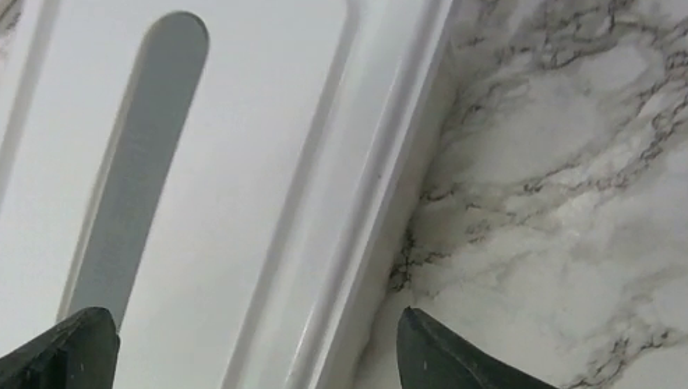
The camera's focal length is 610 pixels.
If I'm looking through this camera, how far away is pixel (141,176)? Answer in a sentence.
It's 10.1 inches away.
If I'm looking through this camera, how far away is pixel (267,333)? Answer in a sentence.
It's 8.9 inches away.
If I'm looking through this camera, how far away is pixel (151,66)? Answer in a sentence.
It's 10.3 inches away.
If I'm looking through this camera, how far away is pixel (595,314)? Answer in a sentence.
It's 13.1 inches away.
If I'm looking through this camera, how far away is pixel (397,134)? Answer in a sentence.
It's 9.0 inches away.
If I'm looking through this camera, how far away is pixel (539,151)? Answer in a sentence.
It's 14.0 inches away.
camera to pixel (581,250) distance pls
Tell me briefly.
Roughly 13.4 inches from the viewpoint.
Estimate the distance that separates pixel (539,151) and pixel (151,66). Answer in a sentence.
My estimate is 8.5 inches.
